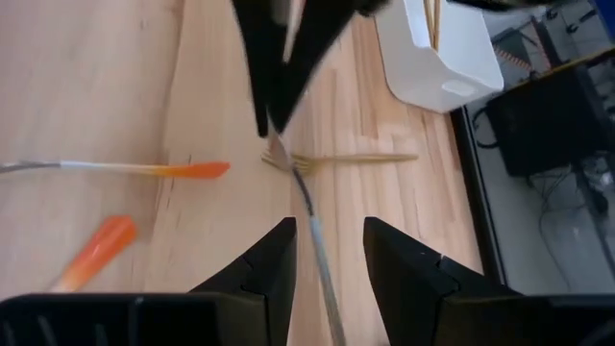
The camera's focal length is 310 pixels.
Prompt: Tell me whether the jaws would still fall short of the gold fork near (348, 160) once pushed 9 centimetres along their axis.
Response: yes

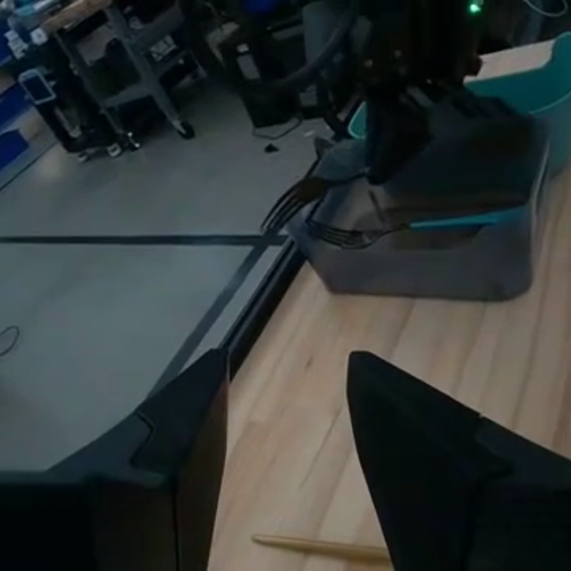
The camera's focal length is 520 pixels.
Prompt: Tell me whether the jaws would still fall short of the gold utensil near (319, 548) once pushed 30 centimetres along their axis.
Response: no

